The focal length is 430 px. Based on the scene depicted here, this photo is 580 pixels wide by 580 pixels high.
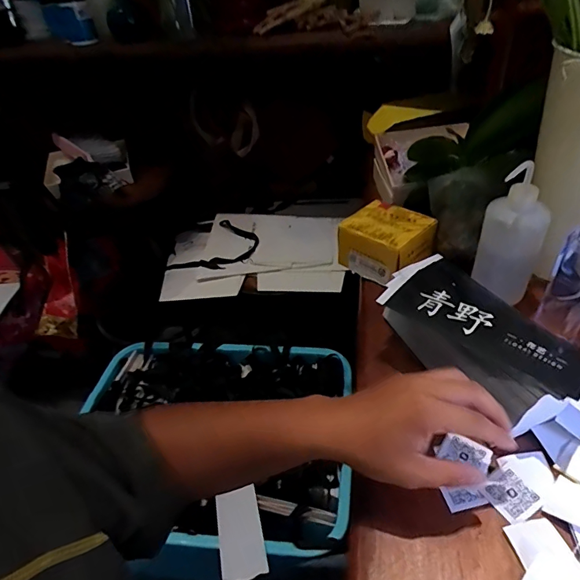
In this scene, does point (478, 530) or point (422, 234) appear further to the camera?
point (422, 234)

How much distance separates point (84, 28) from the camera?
1.05 meters

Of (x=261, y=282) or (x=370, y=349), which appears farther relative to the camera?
(x=261, y=282)

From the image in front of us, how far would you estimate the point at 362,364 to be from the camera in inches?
21.70

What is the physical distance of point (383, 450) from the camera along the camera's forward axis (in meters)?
0.36

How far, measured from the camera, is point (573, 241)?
460 millimetres

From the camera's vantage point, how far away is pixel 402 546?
1.237 ft

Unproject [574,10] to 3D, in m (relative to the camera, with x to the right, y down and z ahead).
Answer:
(0.294, -0.290, 0.441)

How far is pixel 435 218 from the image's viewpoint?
0.64 m

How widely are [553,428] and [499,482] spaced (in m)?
0.09

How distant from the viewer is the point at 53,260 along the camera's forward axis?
1451 millimetres

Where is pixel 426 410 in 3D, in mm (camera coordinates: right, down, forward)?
(109, 96, 341)

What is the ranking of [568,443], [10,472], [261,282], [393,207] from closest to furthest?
[10,472], [568,443], [393,207], [261,282]

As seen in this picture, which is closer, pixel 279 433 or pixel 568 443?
pixel 279 433

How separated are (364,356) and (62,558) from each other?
0.39 meters

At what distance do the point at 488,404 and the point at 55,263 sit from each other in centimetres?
145.9

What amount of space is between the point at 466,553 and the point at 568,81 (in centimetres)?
48.8

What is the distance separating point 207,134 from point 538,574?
1.16 metres

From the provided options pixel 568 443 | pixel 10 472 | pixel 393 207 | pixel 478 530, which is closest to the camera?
pixel 10 472

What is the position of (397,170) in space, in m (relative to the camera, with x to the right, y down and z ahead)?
(0.209, -0.232, 0.826)

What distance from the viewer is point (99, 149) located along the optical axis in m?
1.11

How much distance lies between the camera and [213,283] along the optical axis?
1.07 meters

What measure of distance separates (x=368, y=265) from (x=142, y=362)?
2.235 ft
